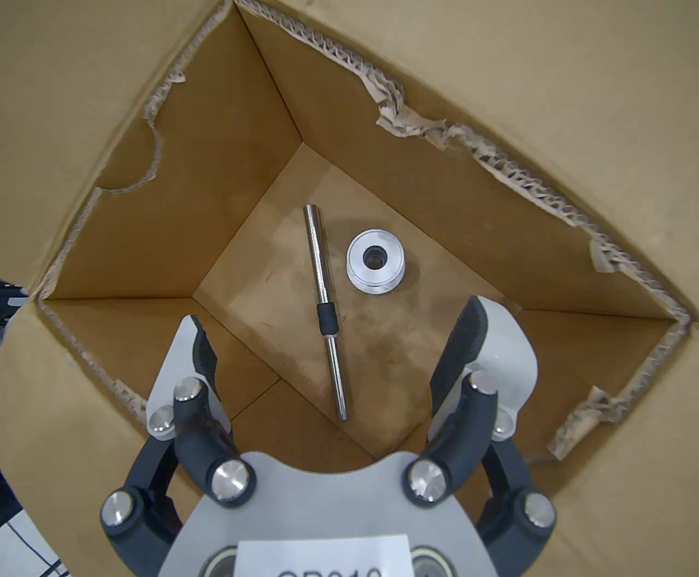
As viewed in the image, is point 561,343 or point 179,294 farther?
point 179,294

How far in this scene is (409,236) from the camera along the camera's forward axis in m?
0.279

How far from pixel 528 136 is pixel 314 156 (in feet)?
0.730

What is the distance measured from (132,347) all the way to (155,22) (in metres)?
0.220

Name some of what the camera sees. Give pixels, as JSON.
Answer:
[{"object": "black band", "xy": [327, 318]}]

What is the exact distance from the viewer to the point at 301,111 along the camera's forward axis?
0.219 metres

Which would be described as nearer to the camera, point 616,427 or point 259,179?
point 616,427

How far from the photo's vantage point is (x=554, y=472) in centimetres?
12.3

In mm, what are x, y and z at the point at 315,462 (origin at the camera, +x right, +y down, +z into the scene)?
(-21, 154, 226)

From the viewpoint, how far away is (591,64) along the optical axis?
0.107 m

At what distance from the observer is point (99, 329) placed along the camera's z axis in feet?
0.619

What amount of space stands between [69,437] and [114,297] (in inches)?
4.38

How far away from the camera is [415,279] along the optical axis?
0.280 metres

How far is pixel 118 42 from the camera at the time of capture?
0.149 meters

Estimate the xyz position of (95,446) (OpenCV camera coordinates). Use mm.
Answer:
(-145, 96, 148)

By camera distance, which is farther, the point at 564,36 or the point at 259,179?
the point at 259,179

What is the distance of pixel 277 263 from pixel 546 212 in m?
0.244

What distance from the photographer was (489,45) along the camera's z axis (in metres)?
0.116
